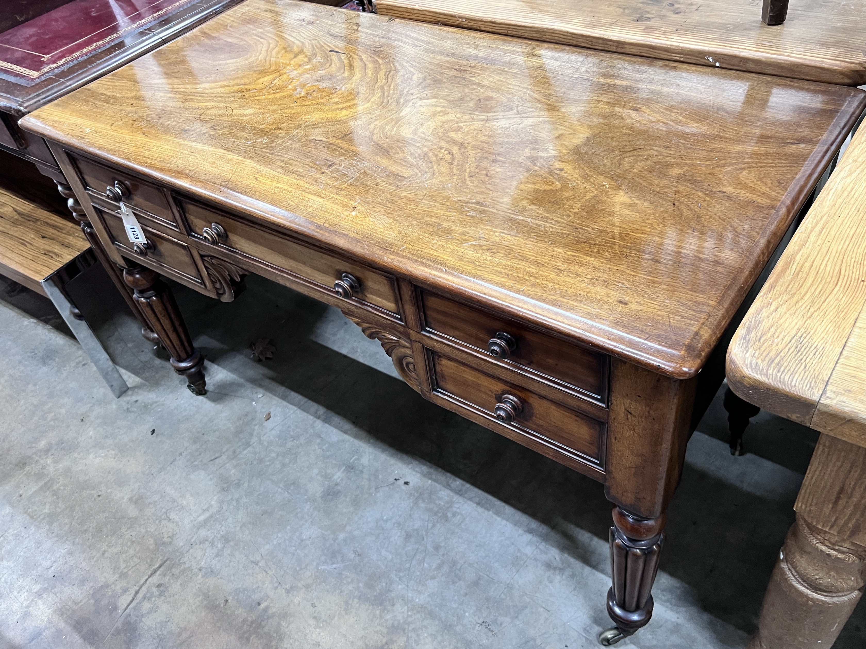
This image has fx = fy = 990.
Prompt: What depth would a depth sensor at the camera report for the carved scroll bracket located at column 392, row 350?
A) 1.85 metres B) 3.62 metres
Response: A

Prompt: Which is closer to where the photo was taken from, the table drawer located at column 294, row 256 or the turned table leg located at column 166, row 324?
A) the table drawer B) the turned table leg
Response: A

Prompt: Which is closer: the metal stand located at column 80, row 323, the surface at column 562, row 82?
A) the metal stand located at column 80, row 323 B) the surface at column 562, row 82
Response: B

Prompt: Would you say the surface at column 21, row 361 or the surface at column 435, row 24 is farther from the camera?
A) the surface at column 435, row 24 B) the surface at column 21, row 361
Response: B

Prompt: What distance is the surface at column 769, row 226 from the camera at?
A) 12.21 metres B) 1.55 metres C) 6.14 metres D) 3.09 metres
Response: B

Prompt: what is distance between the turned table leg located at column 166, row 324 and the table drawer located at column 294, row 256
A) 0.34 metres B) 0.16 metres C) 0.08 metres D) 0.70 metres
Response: D

